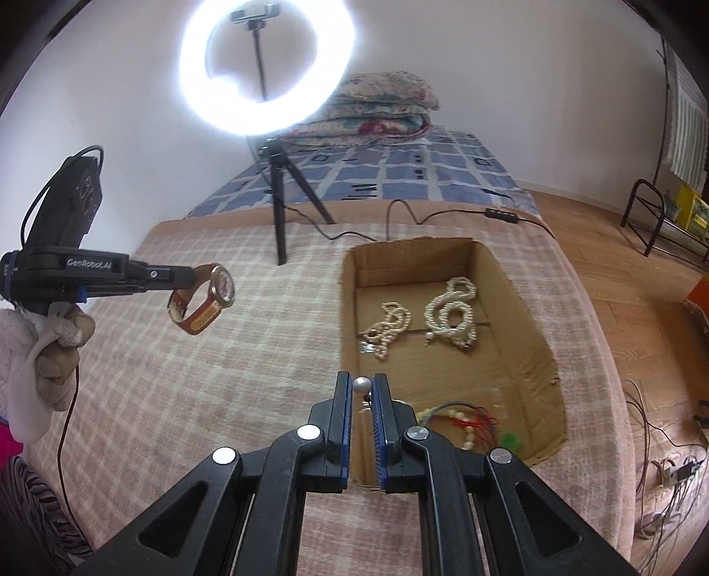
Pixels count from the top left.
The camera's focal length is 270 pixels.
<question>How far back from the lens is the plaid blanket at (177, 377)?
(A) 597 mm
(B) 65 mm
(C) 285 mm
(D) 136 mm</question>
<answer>(C)</answer>
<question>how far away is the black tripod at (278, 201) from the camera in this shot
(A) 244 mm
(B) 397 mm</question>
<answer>(B)</answer>
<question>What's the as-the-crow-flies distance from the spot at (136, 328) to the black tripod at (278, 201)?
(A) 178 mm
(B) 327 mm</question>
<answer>(B)</answer>
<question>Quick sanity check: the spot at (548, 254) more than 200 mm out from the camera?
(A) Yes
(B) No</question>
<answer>(A)</answer>
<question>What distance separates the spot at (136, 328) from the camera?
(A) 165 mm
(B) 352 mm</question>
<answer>(B)</answer>
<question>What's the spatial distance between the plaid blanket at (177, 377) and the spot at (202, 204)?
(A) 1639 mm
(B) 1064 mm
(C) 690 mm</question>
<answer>(C)</answer>
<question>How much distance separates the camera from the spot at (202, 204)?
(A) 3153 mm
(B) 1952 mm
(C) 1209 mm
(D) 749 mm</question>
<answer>(D)</answer>
